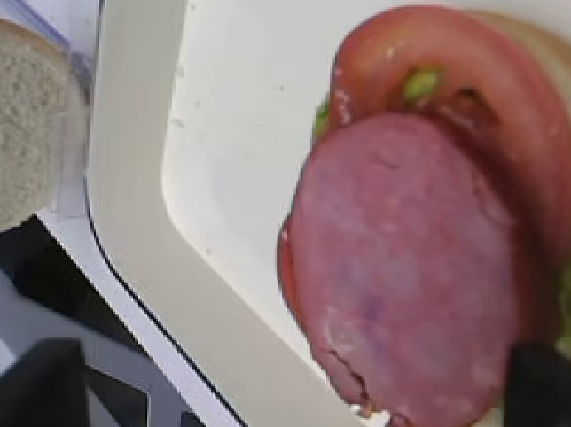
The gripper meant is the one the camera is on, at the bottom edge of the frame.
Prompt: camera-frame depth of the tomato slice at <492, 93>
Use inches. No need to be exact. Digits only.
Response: 6

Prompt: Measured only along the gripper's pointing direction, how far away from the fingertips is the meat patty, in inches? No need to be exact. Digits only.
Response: 2

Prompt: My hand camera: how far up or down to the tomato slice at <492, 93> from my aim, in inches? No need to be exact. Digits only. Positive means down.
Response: -1

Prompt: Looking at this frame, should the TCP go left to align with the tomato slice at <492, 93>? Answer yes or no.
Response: No

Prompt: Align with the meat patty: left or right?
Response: right

